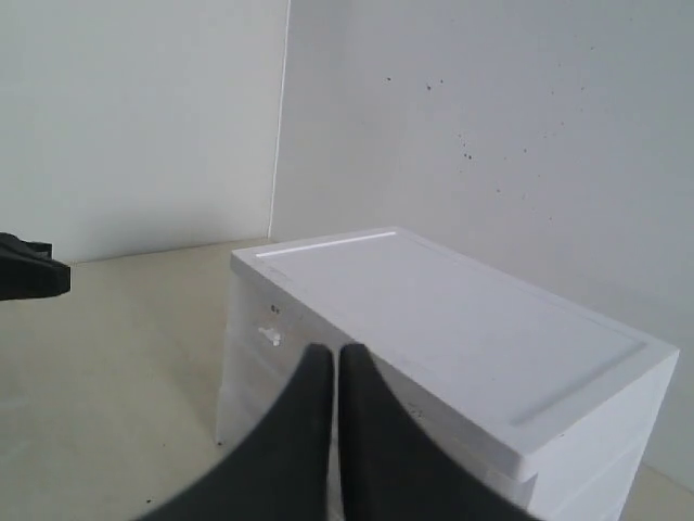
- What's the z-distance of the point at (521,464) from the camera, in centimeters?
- I'd estimate 31.1 cm.
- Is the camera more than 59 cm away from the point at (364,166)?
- Yes
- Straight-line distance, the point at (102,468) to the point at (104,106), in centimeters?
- Around 62.7 cm.
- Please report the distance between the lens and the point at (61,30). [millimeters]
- It's 869 mm away.
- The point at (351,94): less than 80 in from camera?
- Yes
